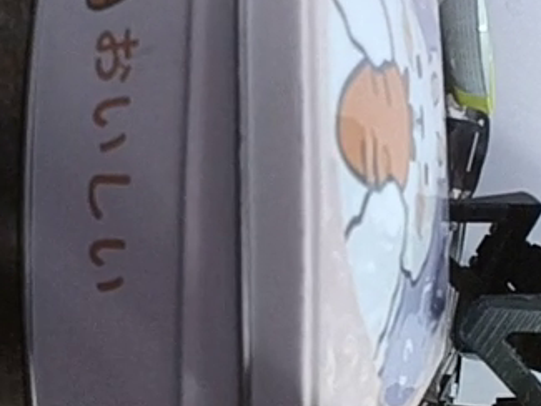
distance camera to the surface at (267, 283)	8.4 cm
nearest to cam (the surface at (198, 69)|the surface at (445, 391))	the surface at (198, 69)
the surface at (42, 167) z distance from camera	10.8 cm
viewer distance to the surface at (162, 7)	9.6 cm
